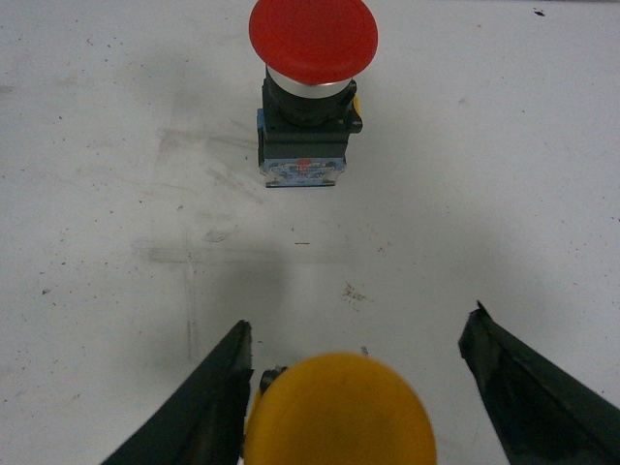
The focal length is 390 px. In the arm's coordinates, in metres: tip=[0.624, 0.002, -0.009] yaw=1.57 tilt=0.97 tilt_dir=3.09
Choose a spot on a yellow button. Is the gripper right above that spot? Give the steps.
Yellow button: at (339, 412)
Going straight down, the gripper lands at: (318, 355)
Offset right in the picture ≈ -0.004 m
Offset up in the picture ≈ -0.022 m
Picture right, in the arm's axes = (cos(yaw), sin(yaw)) = (cos(1.57), sin(1.57)) = (0.001, 1.000)
Picture up, in the arm's axes = (-sin(yaw), cos(yaw)) = (-1.000, 0.001)
Move = offset right * picture right + offset up * picture up = -0.004 * (0.001, 1.000) + (-0.022) * (-1.000, 0.001) = (0.022, -0.004) m
Target = tip + move = (0.624, 0.002) + (0.022, -0.004) = (0.646, -0.002) m
Distance to move = sqrt(0.022^2 + (-0.004)^2) = 0.022 m
Lined up (within 0.02 m)? 0.022 >= 0.02, so no
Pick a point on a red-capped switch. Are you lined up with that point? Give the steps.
Red-capped switch: at (312, 34)
Going straight down, the gripper lands at: (318, 355)
Offset right in the picture ≈ -0.011 m
Offset up in the picture ≈ 0.078 m
Picture right, in the arm's axes = (cos(yaw), sin(yaw)) = (cos(1.57), sin(1.57)) = (0.001, 1.000)
Picture up, in the arm's axes = (-sin(yaw), cos(yaw)) = (-1.000, 0.001)
Move = offset right * picture right + offset up * picture up = -0.011 * (0.001, 1.000) + 0.078 * (-1.000, 0.001) = (-0.078, -0.011) m
Target = tip + move = (0.624, 0.002) + (-0.078, -0.011) = (0.546, -0.009) m
Distance to move = sqrt((-0.078)^2 + (-0.011)^2) = 0.079 m
Lined up (within 0.02 m)? 0.079 >= 0.02, so no
